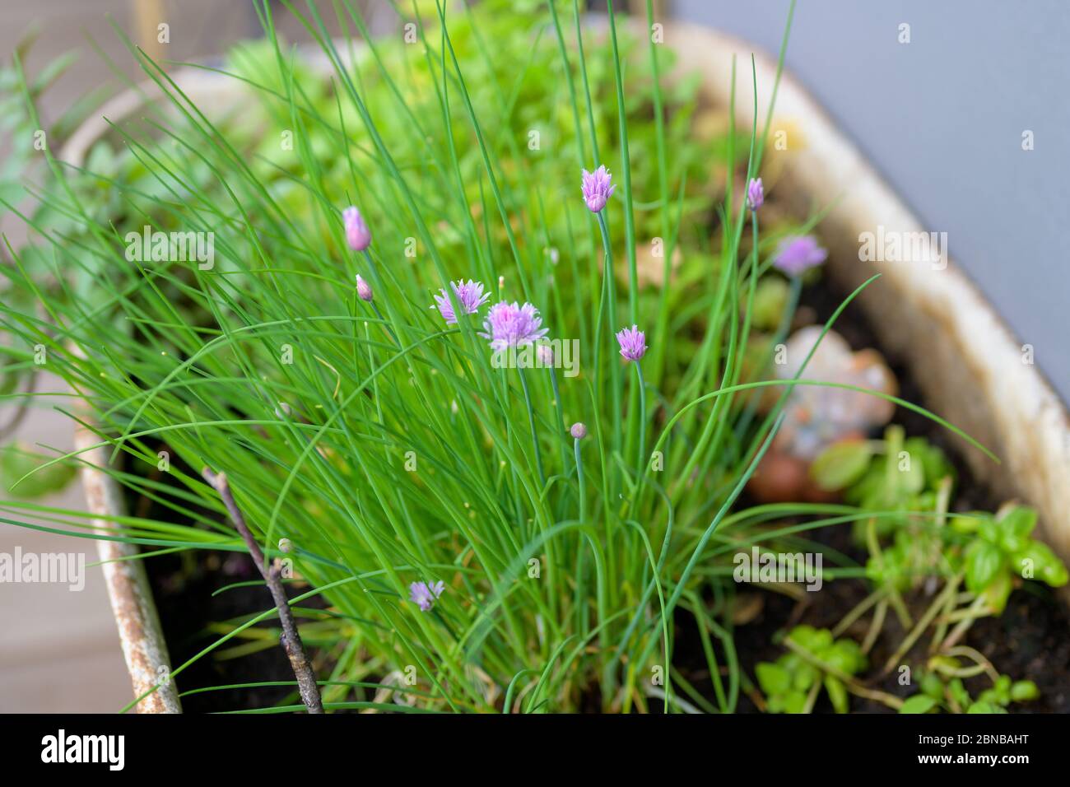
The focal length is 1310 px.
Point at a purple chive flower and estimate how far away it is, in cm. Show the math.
Pixel: (513, 326)
Edges: (482, 327), (548, 328)
Size in pixels = √((548 - 482)² + (328 - 327)²) = 66 px
Actual size ≈ 2.8 cm
Distance = focal length × actual size / size in pixels = 1310 × 2.8 / 66 = 55.6 cm
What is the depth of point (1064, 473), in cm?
77.6
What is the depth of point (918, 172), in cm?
95.7
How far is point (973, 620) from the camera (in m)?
0.809
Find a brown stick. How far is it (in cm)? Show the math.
Pixel: (276, 595)
Edges: (206, 467), (321, 711)
Size in pixels = √((321 - 206)² + (711 - 467)²) = 270 px
Actual size ≈ 12.3 cm
Distance = focal length × actual size / size in pixels = 1310 × 12.3 / 270 = 59.7 cm
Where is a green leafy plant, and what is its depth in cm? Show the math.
Pixel: (810, 672)
Edges: (763, 691), (860, 649)
Size in pixels = √((860 - 763)² + (691 - 649)²) = 106 px
Actual size ≈ 6.4 cm
Distance = focal length × actual size / size in pixels = 1310 × 6.4 / 106 = 79.1 cm
